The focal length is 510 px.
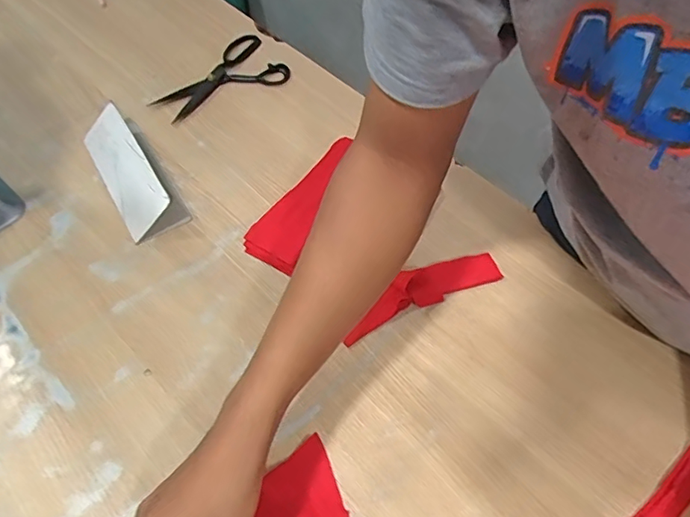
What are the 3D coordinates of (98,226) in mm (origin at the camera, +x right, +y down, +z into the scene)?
(-300, -40, 626)

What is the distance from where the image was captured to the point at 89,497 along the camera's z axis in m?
0.464

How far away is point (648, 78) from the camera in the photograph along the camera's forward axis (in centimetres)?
24.9

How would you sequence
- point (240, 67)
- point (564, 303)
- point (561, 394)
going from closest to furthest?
point (561, 394)
point (564, 303)
point (240, 67)

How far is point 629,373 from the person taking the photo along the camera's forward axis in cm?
54.0

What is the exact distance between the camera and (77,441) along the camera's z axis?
48.9cm

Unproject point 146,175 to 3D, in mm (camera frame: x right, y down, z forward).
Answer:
(-241, -100, 624)

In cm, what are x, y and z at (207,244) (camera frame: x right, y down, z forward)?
(-16.8, -1.7, 62.6)

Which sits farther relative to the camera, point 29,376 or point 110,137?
point 110,137

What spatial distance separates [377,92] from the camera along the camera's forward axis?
381mm

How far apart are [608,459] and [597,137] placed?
0.343 m

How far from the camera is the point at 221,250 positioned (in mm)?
613

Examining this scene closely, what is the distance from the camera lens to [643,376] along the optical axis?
0.537 meters

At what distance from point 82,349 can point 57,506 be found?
0.151 metres

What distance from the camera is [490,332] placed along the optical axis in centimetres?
56.5

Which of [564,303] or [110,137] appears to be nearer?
[564,303]

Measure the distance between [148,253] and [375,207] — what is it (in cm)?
34.7

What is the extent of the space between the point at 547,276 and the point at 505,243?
63mm

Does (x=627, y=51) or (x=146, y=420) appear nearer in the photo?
(x=627, y=51)

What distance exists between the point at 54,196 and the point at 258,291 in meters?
0.307

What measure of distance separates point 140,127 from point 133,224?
7.89 inches

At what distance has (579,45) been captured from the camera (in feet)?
0.889

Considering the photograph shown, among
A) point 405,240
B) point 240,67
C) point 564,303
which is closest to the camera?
point 405,240
